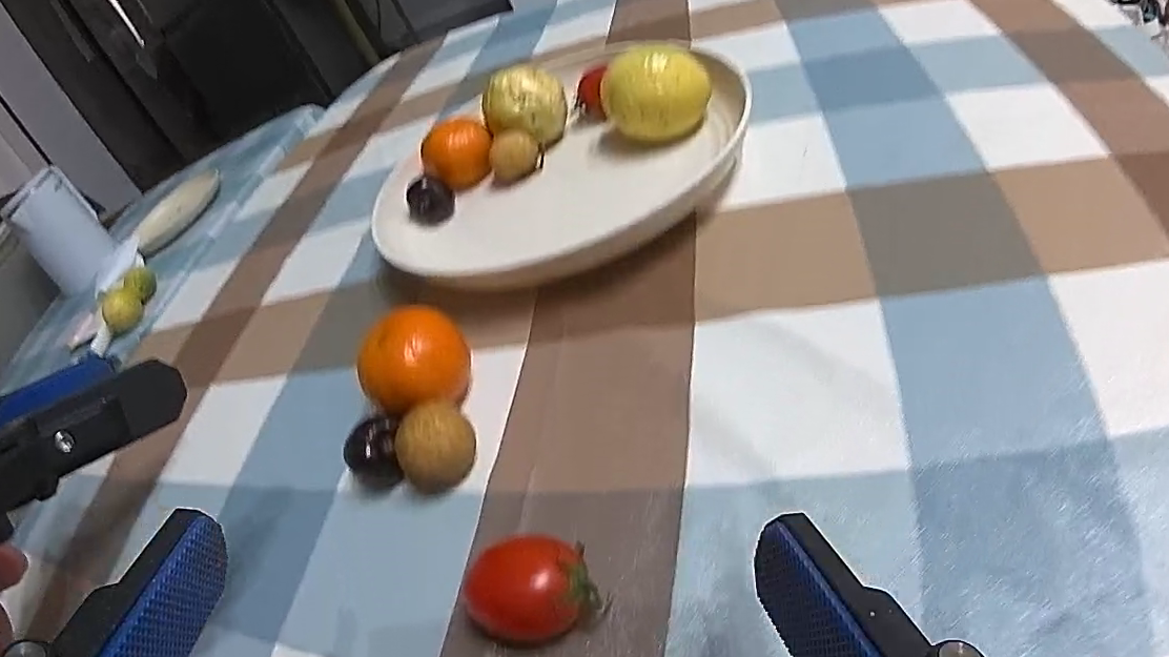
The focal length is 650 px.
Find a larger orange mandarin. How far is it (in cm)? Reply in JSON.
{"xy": [416, 357], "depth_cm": 23.1}
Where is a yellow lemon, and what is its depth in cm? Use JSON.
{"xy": [656, 91], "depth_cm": 28.0}
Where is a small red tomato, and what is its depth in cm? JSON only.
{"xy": [527, 590], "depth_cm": 15.7}
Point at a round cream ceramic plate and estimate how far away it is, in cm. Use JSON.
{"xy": [603, 196], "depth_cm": 29.9}
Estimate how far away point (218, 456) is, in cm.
29.9
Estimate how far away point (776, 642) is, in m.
0.137
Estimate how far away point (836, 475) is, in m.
0.160
